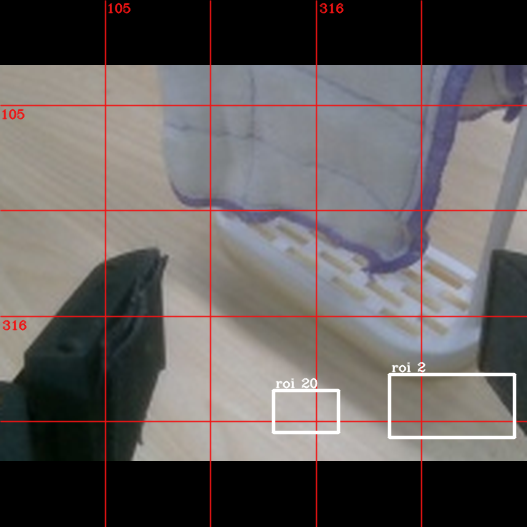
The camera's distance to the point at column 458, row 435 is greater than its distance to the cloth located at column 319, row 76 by 6cm.
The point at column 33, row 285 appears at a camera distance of 34cm.
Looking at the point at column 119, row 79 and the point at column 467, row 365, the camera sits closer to the point at column 467, row 365.
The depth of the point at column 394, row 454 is 26cm.
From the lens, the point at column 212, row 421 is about 28cm away.
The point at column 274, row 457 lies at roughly 26cm from the camera.
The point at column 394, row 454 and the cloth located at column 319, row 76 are 16cm apart.
